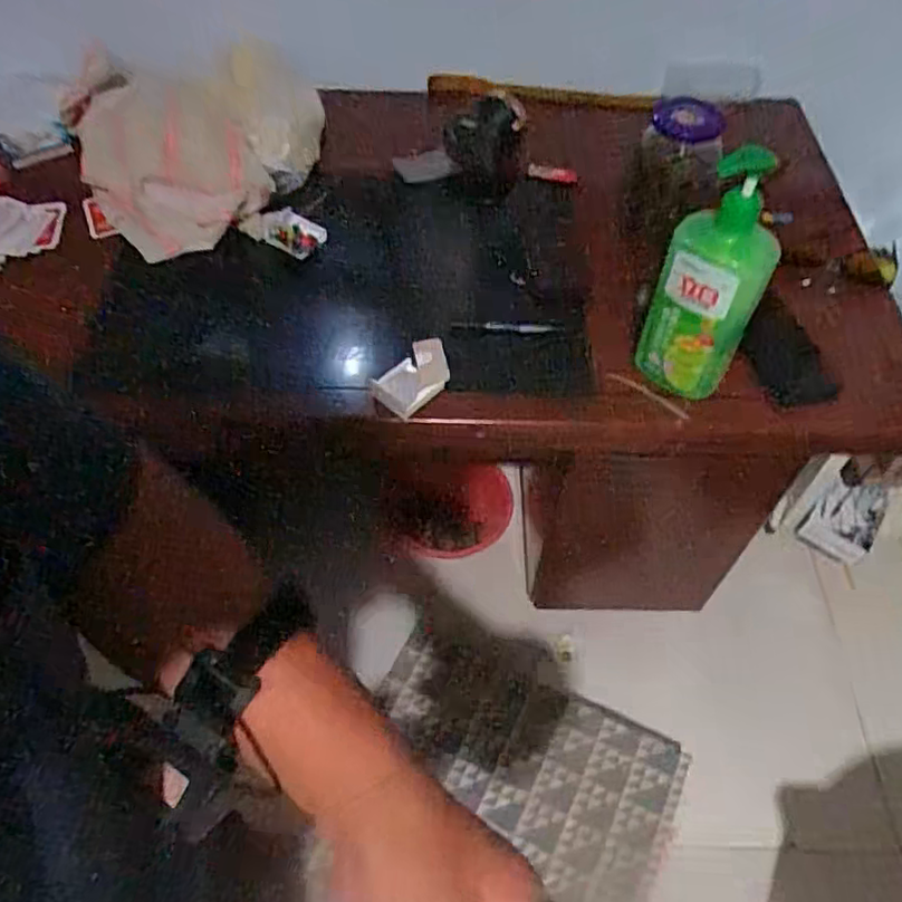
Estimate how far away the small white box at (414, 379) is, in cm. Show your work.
Endpoints: (377, 401), (442, 343)
True size ≈ 9.7 cm
Apparent size = √((442 - 377)² + (401 - 343)²) = 87 px
Focal length ≈ 720 px
Distance from the camera = focal length · true size / apparent size = 720 · 9.7 / 87 = 80.3 cm
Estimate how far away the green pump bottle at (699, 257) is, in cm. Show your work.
Endpoints: (772, 151), (659, 387)
True size ≈ 25.8 cm
Apparent size = √((772 - 659)² + (387 - 151)²) = 262 px
Distance from the camera = focal length · true size / apparent size = 720 · 25.8 / 262 = 70.9 cm
